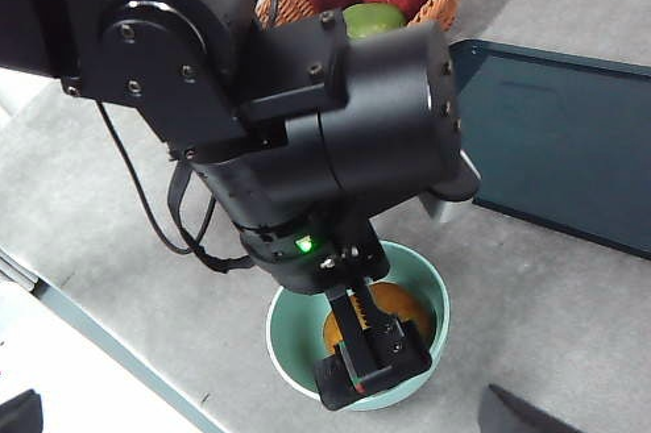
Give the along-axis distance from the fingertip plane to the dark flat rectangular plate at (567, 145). 35.2 cm
